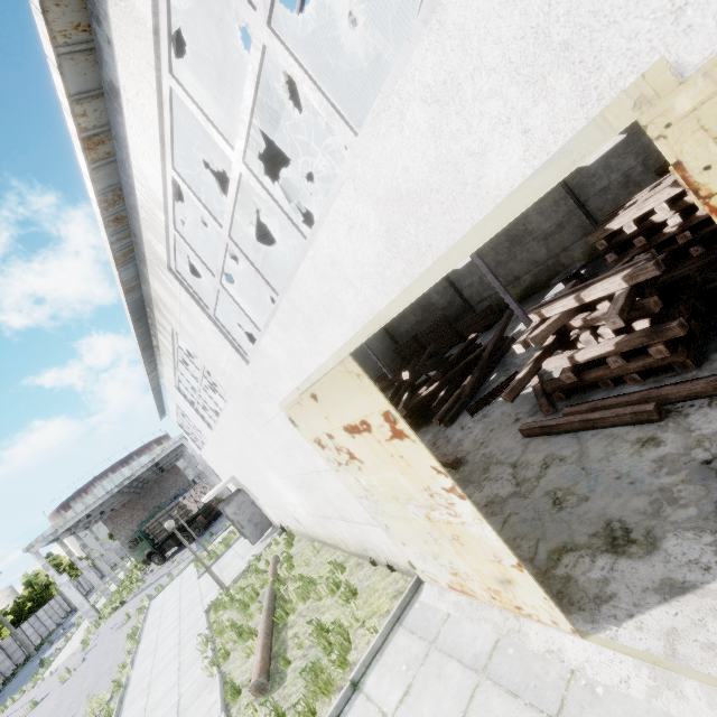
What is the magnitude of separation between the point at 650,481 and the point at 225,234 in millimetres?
6280

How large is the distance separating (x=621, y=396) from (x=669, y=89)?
6.46 m

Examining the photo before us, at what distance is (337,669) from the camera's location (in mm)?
6020

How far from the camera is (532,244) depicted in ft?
58.6

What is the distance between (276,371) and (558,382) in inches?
245

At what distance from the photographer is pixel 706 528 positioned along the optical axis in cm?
384

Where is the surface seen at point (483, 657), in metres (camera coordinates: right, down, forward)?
(1.55, 3.72, 4.46)

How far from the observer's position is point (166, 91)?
3.35m

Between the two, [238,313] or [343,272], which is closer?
[343,272]

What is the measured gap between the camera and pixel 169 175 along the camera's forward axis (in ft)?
13.9

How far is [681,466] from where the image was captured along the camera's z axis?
466 centimetres

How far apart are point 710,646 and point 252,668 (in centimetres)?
835

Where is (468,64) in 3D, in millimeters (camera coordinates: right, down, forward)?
(499, -1330, 1621)

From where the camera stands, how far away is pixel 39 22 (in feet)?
10.6

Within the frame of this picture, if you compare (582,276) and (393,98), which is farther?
(582,276)

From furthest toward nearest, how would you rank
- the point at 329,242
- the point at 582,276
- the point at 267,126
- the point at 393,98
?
1. the point at 582,276
2. the point at 267,126
3. the point at 329,242
4. the point at 393,98

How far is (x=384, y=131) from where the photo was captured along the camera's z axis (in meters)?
2.07

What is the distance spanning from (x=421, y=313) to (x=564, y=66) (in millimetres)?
24499

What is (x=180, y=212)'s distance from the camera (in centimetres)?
684

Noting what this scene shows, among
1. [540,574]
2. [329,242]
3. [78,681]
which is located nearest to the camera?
[329,242]

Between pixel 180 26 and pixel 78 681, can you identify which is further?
pixel 78 681

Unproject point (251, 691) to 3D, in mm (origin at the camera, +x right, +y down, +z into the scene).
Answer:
(-2011, 6264, 6738)

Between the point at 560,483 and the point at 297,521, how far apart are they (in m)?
8.45
